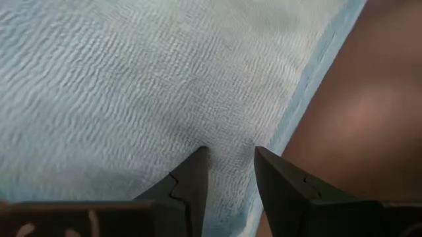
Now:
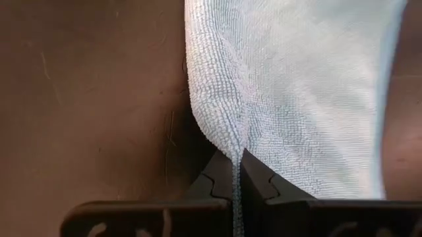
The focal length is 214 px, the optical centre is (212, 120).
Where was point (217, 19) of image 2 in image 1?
out of view
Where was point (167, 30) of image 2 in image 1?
out of view
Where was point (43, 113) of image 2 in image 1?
out of view
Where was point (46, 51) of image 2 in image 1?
out of view
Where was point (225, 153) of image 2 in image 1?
on the gripper
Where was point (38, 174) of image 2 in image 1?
out of view
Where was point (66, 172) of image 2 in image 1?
out of view
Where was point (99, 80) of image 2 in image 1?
out of view
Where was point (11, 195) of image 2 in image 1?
out of view
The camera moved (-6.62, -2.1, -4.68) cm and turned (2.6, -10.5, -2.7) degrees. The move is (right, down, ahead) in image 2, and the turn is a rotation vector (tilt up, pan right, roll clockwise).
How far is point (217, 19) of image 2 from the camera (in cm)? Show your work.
Same point in image 1: out of view, so can't triangulate
Depth by eye ≈ 12.7 cm
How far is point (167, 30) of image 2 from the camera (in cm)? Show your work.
Same point in image 1: out of view, so can't triangulate
Depth by eye ≈ 13.5 cm
